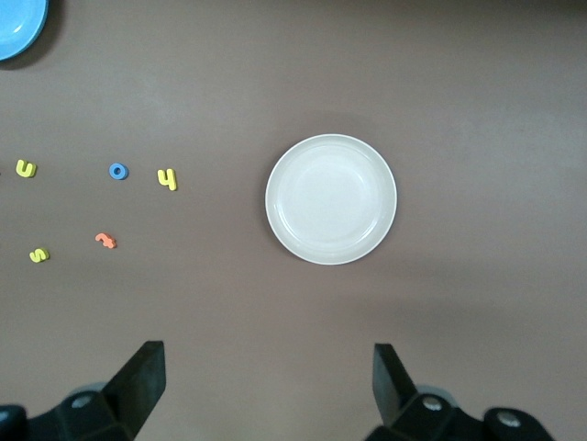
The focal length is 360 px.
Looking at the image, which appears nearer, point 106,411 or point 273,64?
point 106,411

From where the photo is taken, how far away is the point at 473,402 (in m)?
0.605

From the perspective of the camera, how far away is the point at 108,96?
0.542 metres

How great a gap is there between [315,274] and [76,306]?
40.5 cm

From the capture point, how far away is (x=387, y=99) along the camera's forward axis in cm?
53.7

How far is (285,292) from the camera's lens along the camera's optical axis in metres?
0.585

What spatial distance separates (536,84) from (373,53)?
9.84 inches

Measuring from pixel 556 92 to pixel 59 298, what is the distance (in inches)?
33.78

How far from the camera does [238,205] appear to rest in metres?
0.565

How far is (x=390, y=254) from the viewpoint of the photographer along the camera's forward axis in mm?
573

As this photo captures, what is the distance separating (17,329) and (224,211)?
414 mm

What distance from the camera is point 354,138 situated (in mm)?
545

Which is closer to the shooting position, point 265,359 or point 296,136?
point 296,136

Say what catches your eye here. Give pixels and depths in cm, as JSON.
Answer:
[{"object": "beige plate", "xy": [331, 199], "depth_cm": 55.7}]

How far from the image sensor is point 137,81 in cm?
53.8

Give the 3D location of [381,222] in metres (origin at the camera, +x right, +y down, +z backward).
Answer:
(0.132, 0.001, -0.549)

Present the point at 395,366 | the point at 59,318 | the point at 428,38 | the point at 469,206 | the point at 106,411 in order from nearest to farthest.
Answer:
the point at 106,411 < the point at 395,366 < the point at 428,38 < the point at 469,206 < the point at 59,318

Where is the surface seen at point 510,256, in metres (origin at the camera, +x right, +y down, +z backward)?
(0.347, 0.056, -0.570)
